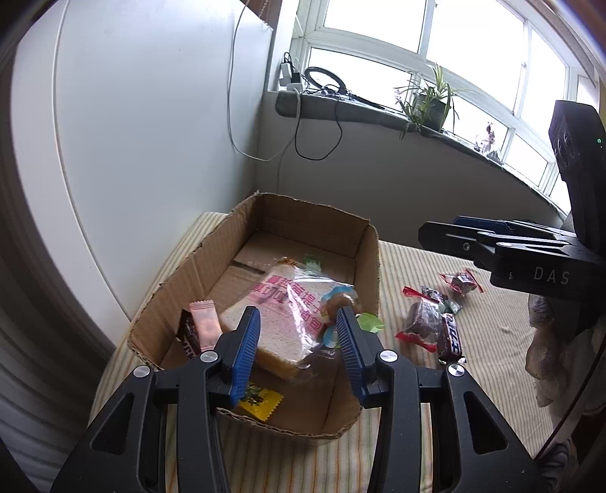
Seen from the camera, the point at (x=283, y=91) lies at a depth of 0.552 meters.
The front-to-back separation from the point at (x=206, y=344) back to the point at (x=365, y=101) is 0.854 meters.
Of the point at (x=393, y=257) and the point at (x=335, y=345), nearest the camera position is the point at (x=335, y=345).
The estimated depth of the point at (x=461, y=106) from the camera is 1.017 meters.
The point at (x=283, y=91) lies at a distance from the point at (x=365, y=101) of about 0.695 meters.
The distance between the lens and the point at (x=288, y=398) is 0.168 meters.
